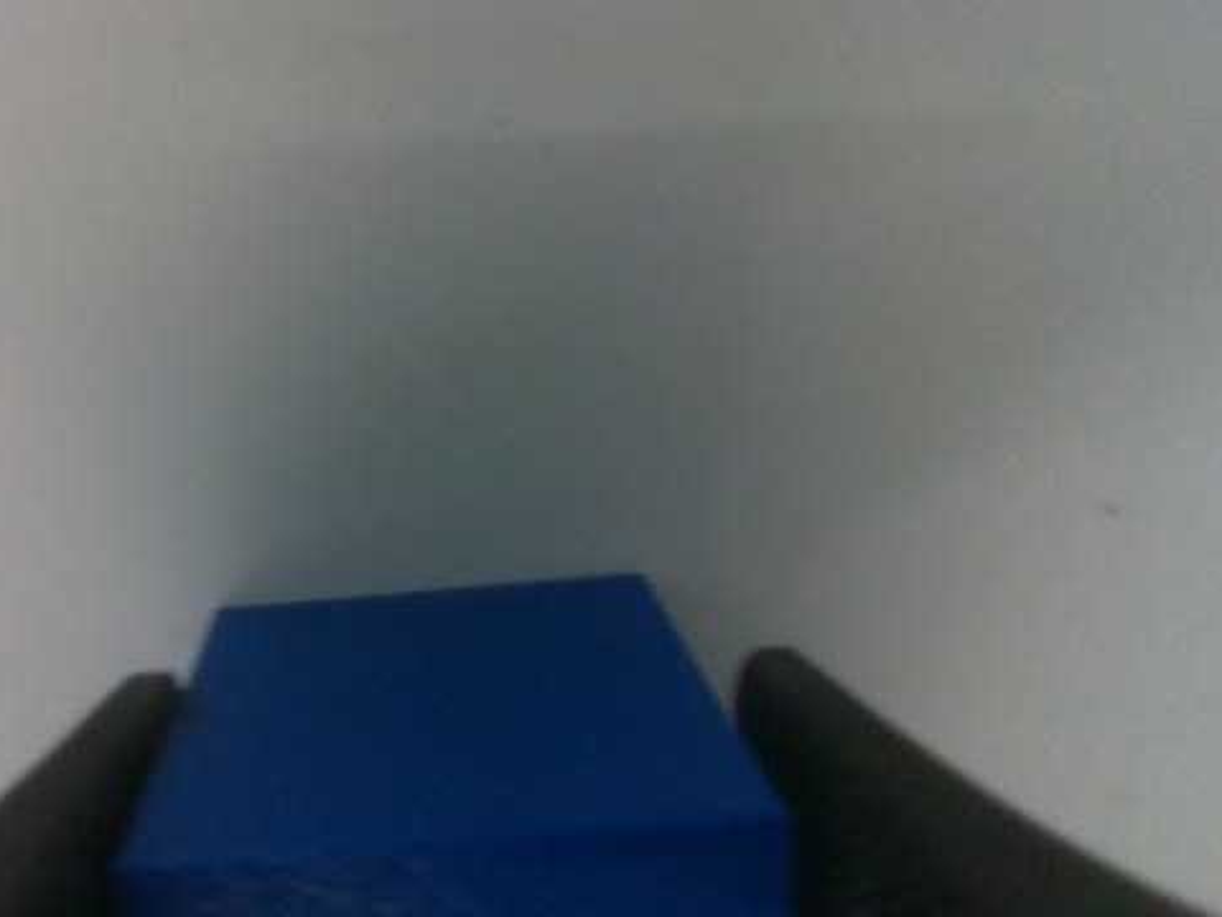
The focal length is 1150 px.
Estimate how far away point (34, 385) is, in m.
0.126
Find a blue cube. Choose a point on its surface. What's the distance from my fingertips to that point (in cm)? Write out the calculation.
Where the fingertips would meet: pixel (481, 741), depth ≈ 11.9 cm
Blue cube: pixel (459, 750), depth ≈ 10.2 cm
Forward = object depth - fingertip depth = 10.2 - 11.9 = -1.7 cm
Right of the fingertips ≈ -0.2 cm
Down from the fingertips ≈ -0.3 cm
Distance = √(forward² + right² + down²) = √((-1.7)² + (-0.2)² + (-0.3)²) = 1.7 cm
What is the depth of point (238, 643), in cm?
12.3
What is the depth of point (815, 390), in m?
0.130
